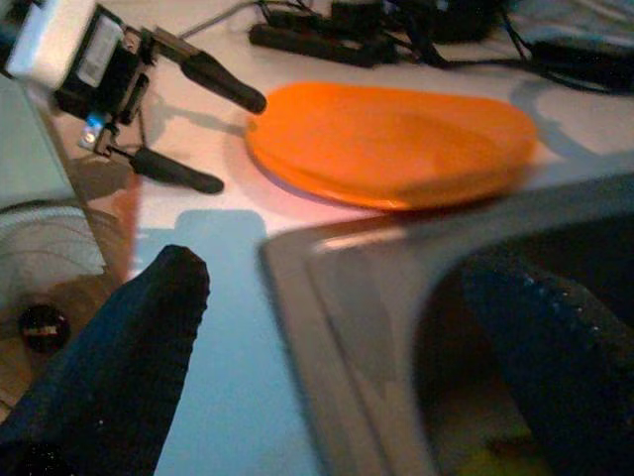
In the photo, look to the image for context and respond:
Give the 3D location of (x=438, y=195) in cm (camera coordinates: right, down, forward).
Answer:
(7.9, -2.5, 25.7)

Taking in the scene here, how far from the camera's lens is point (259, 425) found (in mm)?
139

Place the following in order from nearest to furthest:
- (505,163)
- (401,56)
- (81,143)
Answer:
(81,143) < (505,163) < (401,56)

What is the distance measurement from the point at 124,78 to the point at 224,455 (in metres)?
0.218

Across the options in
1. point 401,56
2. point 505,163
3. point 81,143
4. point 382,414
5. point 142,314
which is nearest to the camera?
point 142,314

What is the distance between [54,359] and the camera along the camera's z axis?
0.199ft

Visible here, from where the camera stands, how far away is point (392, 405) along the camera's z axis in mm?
140

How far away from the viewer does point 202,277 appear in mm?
93

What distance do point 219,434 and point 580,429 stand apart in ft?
0.370

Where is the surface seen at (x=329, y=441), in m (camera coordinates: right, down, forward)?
(0.004, 0.069, 0.131)

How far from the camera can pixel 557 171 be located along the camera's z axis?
316 millimetres

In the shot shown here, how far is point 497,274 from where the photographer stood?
8.7 cm

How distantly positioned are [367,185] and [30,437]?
0.780 feet

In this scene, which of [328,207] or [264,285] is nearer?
[264,285]

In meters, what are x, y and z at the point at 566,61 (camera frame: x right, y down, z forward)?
(0.314, -0.218, 0.494)

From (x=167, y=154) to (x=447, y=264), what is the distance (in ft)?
0.764

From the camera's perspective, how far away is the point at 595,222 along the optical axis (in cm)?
26.2

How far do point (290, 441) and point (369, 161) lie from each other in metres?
0.216

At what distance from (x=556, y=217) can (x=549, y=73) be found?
1.152ft

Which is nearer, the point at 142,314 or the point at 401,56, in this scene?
the point at 142,314

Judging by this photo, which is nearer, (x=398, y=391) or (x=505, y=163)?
(x=398, y=391)

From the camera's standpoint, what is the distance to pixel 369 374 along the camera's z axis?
0.491ft

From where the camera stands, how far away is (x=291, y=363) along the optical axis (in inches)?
6.21
